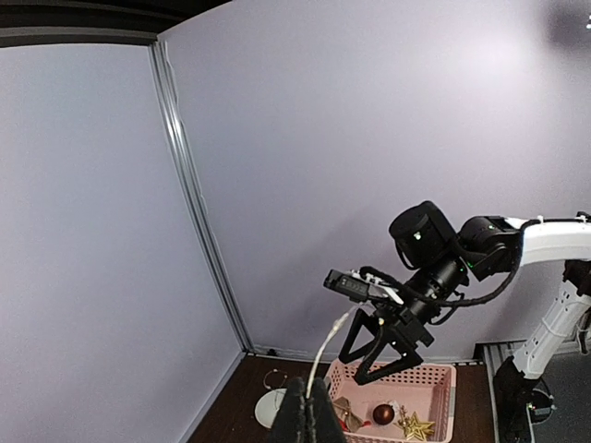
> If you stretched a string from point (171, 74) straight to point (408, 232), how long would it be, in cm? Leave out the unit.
70.4
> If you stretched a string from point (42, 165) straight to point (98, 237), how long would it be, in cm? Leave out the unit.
18.4
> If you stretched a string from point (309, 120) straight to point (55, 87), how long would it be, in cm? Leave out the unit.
53.8
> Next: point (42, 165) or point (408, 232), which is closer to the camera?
point (408, 232)
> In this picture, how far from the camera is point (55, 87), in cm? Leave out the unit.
42.2
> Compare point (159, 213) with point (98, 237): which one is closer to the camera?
point (98, 237)
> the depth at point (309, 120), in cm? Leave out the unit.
64.2
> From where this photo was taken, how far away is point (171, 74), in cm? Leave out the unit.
68.7
